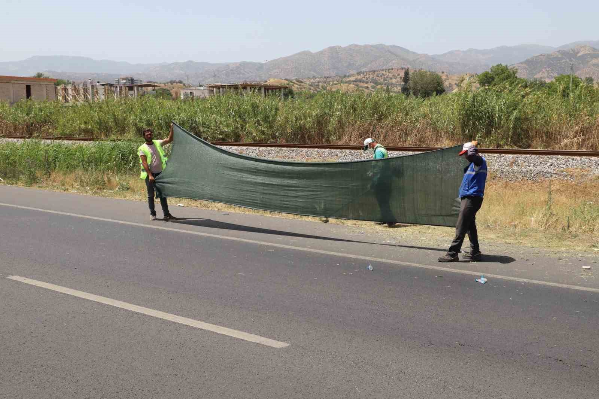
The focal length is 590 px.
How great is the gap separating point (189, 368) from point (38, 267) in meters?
4.07

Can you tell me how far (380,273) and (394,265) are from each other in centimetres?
52

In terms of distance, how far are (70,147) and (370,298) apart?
59.7ft

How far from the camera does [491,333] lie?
5379mm

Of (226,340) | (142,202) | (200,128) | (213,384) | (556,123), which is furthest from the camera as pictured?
(200,128)

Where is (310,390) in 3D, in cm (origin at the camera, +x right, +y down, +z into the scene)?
(8, 137, 423)

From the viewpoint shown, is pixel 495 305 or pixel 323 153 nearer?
pixel 495 305

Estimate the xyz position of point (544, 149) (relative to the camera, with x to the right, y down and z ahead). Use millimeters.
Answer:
(8667, -1781, 20891)

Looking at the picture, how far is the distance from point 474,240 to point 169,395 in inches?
213

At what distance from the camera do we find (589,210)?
38.1ft

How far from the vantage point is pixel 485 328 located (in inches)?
217

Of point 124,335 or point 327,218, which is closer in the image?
point 124,335

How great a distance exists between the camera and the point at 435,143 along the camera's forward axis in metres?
23.3

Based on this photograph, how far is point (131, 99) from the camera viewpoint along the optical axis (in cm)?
3334

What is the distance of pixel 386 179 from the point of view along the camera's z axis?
977 centimetres

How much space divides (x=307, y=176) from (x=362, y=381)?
6.37 m

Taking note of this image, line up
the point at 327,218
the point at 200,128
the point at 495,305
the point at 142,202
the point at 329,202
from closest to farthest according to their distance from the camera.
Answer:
the point at 495,305
the point at 329,202
the point at 327,218
the point at 142,202
the point at 200,128

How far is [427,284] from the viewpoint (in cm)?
705

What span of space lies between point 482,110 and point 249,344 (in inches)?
734

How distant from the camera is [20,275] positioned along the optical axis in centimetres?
728

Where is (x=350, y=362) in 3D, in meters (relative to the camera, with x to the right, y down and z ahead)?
(0.41, 1.30, 4.71)

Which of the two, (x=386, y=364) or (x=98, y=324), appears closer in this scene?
(x=386, y=364)

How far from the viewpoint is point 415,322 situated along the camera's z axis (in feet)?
18.6
